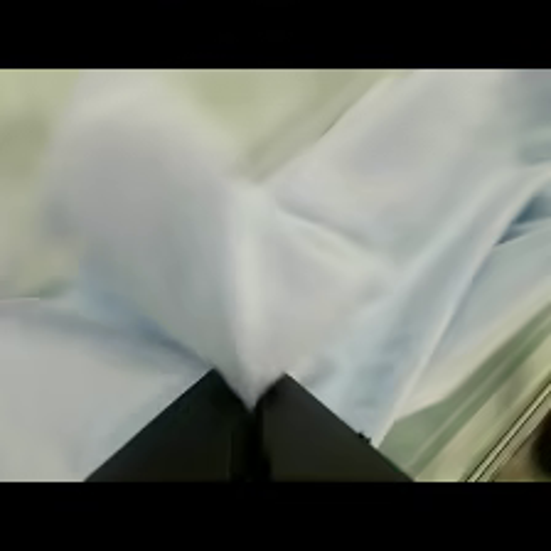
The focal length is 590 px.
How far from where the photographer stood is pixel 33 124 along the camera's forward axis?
0.248 m

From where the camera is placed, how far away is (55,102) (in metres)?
0.252

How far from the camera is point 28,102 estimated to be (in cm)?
24.5

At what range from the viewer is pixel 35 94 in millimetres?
246
